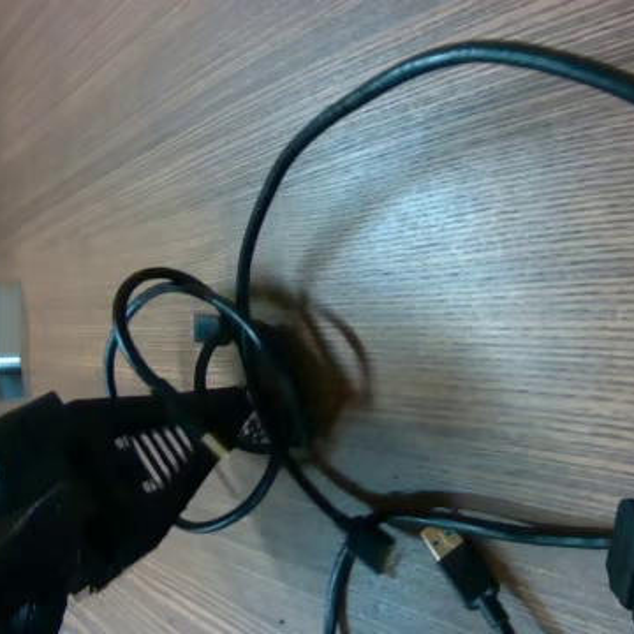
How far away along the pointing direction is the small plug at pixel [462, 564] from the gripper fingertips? About 0.078 m.
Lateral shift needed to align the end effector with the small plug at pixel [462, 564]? Right by 0.039 m.
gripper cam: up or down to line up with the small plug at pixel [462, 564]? Down.
